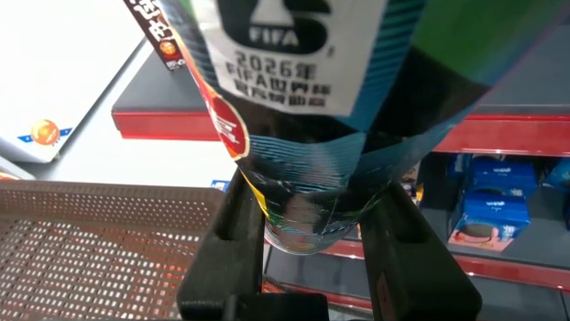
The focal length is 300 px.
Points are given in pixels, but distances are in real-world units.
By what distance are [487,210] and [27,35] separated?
1834mm

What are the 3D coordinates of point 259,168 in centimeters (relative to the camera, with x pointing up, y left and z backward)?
(-0.2, 0.5, -6.5)

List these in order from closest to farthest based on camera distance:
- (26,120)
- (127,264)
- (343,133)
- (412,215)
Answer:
1. (343,133)
2. (412,215)
3. (127,264)
4. (26,120)

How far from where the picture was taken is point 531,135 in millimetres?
271

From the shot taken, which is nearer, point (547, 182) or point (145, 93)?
point (145, 93)

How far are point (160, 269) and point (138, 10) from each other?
331 mm

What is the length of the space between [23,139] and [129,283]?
1.409 meters

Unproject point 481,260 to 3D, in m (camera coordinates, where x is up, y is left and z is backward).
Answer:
(-0.191, -0.373, -0.565)

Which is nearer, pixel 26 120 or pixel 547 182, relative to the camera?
pixel 547 182

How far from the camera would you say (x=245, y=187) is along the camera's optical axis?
0.097 m

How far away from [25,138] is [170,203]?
4.744ft

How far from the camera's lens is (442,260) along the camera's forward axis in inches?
2.87

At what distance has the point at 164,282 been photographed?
0.387m

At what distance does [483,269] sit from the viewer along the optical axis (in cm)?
56.6

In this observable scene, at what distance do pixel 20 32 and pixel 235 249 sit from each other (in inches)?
70.64

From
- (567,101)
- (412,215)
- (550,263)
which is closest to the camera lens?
(412,215)

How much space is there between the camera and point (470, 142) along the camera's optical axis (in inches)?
11.38

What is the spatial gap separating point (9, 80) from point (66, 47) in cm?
31.3

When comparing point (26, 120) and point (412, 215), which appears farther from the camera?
point (26, 120)

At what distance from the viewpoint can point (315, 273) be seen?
2.729 feet

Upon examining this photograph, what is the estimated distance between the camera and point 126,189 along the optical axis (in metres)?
0.388

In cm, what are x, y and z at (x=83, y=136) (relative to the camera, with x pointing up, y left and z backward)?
(12.5, 104.4, -154.7)

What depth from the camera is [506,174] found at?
513 millimetres
